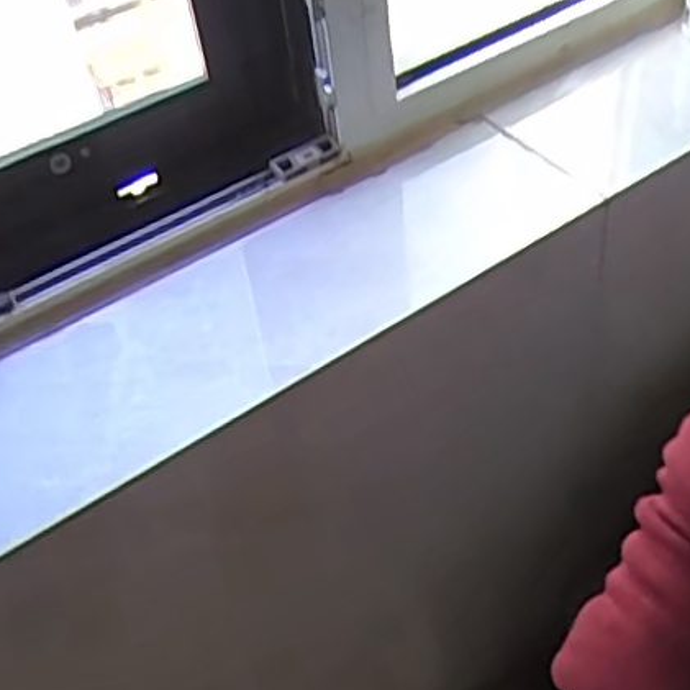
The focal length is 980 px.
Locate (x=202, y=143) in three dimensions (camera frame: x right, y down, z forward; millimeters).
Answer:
(-104, -147, 709)

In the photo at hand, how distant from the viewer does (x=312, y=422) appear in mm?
616

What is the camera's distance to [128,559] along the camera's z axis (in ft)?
2.03

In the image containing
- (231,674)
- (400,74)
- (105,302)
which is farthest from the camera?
(231,674)

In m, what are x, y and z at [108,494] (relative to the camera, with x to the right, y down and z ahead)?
(-0.126, 0.080, 0.531)

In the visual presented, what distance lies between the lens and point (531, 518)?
872 millimetres

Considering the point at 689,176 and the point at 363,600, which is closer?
the point at 689,176

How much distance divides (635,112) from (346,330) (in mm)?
376

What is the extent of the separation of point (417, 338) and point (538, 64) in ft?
0.89

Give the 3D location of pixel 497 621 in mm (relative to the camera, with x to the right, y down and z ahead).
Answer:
(143, 259, 931)

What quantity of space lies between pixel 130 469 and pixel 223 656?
0.955 ft

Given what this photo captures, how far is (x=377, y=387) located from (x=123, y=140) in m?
0.25

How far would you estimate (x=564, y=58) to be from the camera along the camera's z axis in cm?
75.8

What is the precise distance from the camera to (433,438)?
0.72 meters

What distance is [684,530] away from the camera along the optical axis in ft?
1.28

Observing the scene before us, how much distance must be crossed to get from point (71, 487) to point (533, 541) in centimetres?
49.1

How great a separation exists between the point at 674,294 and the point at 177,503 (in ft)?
1.41

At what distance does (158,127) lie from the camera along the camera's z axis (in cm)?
69.9

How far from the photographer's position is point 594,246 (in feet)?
2.20

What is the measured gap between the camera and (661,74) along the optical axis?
2.636 ft

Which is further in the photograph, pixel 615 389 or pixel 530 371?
pixel 615 389

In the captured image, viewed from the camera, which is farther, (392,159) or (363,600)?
(363,600)

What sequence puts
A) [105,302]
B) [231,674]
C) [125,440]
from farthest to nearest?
[231,674] > [105,302] > [125,440]
